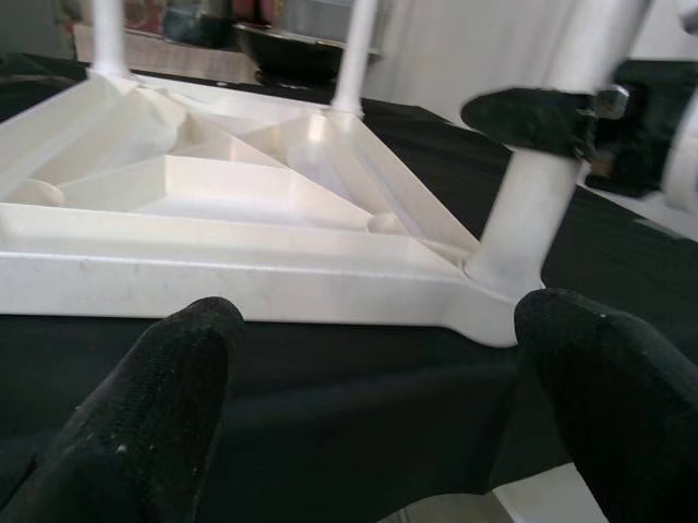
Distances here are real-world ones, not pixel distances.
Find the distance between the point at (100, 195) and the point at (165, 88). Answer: roughly 328 mm
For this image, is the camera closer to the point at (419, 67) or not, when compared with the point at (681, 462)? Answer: no
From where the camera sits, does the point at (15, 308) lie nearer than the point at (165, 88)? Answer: yes
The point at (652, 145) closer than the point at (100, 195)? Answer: yes
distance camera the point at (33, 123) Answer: roughly 332 mm
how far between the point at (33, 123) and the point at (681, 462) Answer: roughly 416 mm
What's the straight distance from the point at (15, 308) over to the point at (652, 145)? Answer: roughly 290 mm
